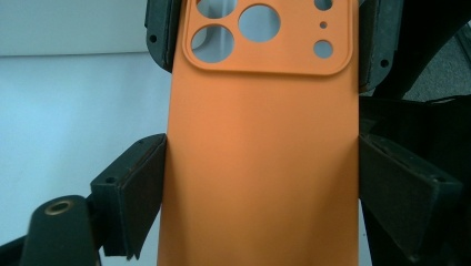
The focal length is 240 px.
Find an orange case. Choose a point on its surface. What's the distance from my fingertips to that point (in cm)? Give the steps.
Where the fingertips would meet: at (257, 146), depth ≈ 11.2 cm
Orange case: at (260, 203), depth ≈ 9.1 cm
Ahead = object depth - fingertip depth = 9.1 - 11.2 = -2.1 cm
Right of the fingertips ≈ -0.1 cm
Down from the fingertips ≈ 2.0 cm
Straight-line distance = √(ahead² + right² + down²) = √((-2.1)² + (-0.1)² + 2.0²) = 2.9 cm
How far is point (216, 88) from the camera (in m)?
0.095
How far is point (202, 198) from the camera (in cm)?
8.1
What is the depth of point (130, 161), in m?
0.069
